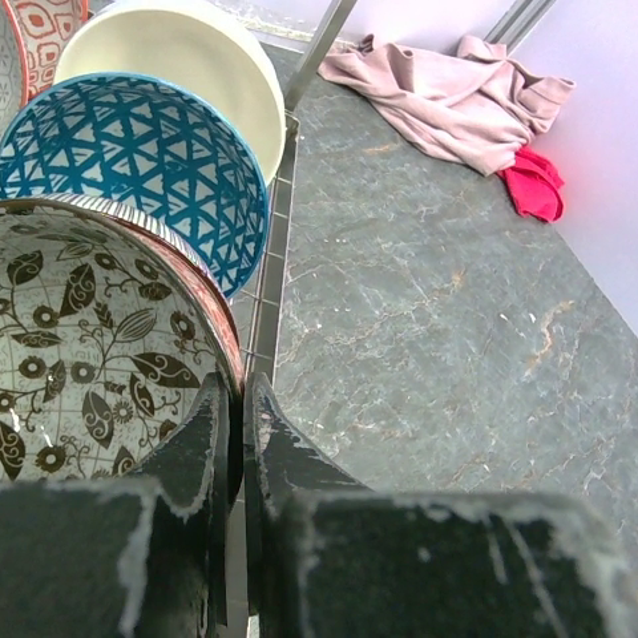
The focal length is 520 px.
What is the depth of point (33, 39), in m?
0.26
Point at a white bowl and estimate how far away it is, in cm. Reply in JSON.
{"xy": [188, 43], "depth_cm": 23.5}
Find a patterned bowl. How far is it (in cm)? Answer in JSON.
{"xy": [55, 348], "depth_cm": 18.4}
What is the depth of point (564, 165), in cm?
69.1
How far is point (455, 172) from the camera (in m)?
0.62
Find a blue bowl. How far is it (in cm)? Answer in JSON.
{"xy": [128, 138], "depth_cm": 21.3}
